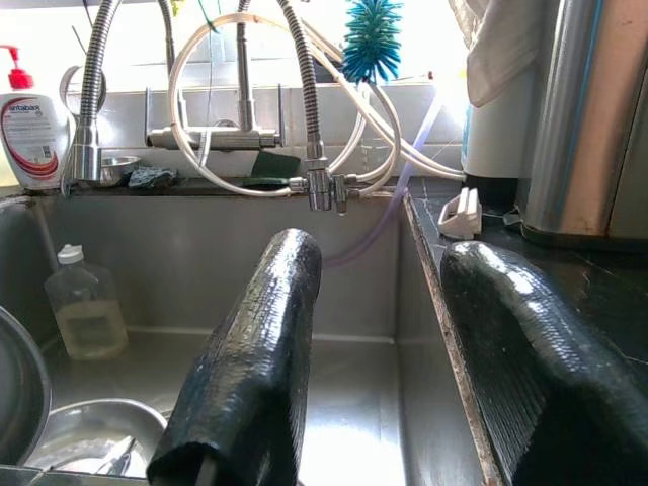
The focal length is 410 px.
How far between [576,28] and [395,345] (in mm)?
418

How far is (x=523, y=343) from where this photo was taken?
6.3 cm

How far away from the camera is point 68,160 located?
0.571 meters

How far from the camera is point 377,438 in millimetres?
436

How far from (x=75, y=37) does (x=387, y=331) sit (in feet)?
2.019

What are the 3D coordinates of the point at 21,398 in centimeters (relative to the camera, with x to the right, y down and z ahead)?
(-25.6, 13.7, 34.1)

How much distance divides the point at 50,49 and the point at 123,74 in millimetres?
97

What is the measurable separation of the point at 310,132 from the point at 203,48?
0.251 meters

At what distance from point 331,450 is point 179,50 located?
1.699 feet

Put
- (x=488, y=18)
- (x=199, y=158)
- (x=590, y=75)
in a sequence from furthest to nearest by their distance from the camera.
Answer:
(x=199, y=158)
(x=488, y=18)
(x=590, y=75)

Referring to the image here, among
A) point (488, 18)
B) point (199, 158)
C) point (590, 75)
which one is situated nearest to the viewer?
point (590, 75)

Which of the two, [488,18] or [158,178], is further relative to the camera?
[158,178]

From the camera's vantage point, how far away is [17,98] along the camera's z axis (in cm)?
54.1

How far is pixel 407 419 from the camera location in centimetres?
41.5

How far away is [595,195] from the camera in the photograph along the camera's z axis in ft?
0.999

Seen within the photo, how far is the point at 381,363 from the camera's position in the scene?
54.2cm

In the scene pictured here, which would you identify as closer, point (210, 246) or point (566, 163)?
point (566, 163)

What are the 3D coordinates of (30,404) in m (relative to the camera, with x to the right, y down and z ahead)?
(-0.250, 0.143, 0.343)

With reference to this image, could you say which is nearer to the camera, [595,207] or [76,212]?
[595,207]

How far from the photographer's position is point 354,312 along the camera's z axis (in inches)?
22.67

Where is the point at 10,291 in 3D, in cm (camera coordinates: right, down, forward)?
(-42.3, 7.3, 54.3)

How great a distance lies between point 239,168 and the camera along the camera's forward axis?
1.944 feet

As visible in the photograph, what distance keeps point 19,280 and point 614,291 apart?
67.9 cm
